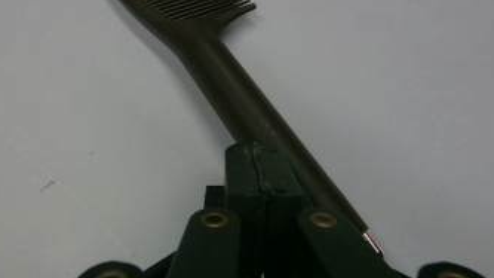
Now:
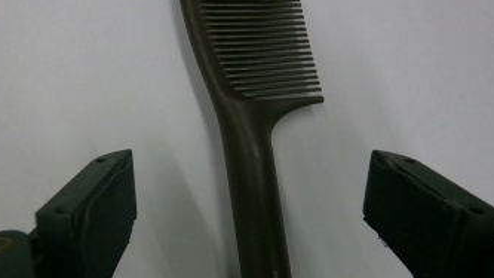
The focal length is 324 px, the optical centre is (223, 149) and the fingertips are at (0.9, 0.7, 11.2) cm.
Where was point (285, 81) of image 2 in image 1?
[214, 1]
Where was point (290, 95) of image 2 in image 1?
[223, 9]
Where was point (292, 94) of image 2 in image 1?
[225, 7]
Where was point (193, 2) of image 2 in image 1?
out of view
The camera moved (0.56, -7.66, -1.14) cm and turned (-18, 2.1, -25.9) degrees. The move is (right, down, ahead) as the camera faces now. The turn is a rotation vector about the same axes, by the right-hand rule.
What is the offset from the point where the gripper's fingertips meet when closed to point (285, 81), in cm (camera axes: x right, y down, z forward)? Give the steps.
Same point in image 1: (214, 1)
Lens distortion: small
With the camera's turn undone = (214, 1) rotated by (18, -2.1, 25.9) degrees = (306, -132)
Parallax in y = -132 - 81 = -213 px
Pixels from centre = -132 - 149 = -281 px
Depth = (focal length * move down - pixels from centre * move ahead) / parallax = (324 * (-7.66) - (-281) * (-1.14)) / (-213) = (-2481.84 - 320.34) / (-213) = -2802.18 / (-213) = 13.2 cm
Right of the camera = (x - centre x) * depth / focal length = (285 - 223) * 13.2 / 324 = 2.5 cm
Down from the camera = (y - centre y) * depth / focal length = (81 - 149) * 13.2 / 324 = -2.8 cm
From the fingertips = (right, down, depth) - fingertips = (2.5, -2.8, 13.2) - (0.9, 0.7, 11.2) = (1.6, -3.5, 2.0) cm
Between the fingers? no
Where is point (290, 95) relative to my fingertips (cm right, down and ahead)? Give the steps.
Same point in image 1: (223, 9)
Lens distortion: small
With the camera's turn undone = (223, 9) rotated by (18, -2.1, 25.9) degrees = (310, -116)
Parallax in y = -116 - 95 = -211 px
Pixels from centre = -116 - 149 = -265 px
Depth = (focal length * move down - pixels from centre * move ahead) / parallax = (324 * (-7.66) - (-265) * (-1.14)) / (-211) = (-2481.84 - 302.1) / (-211) = -2783.94 / (-211) = 13.2 cm
Right of the camera = (x - centre x) * depth / focal length = (290 - 223) * 13.2 / 324 = 2.7 cm
Down from the camera = (y - centre y) * depth / focal length = (95 - 149) * 13.2 / 324 = -2.2 cm
From the fingertips = (right, down, depth) - fingertips = (2.7, -2.2, 13.2) - (0.9, 0.7, 11.2) = (1.8, -2.9, 2.0) cm
Between the fingers? no
